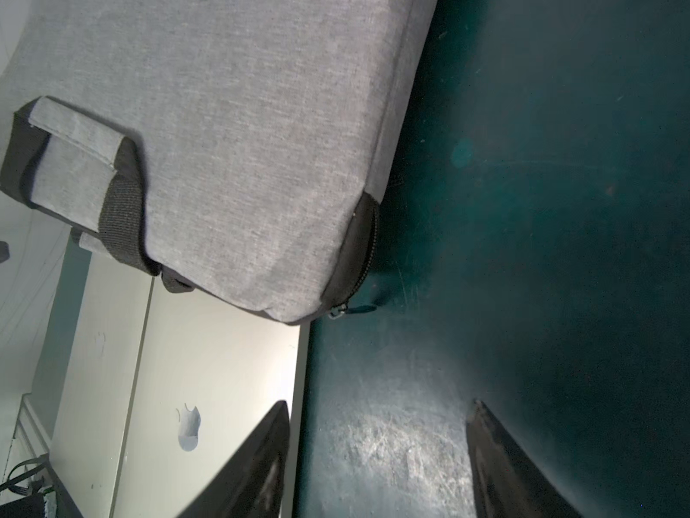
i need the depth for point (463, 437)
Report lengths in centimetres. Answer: Roughly 12.8 cm
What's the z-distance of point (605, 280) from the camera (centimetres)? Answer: Roughly 10.6 cm
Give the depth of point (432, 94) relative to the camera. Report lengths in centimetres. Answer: Roughly 16.4 cm
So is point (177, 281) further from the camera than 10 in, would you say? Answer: No
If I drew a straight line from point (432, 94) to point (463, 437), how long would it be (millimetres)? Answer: Roughly 168 mm
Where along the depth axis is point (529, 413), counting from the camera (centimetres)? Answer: Roughly 11.5 cm
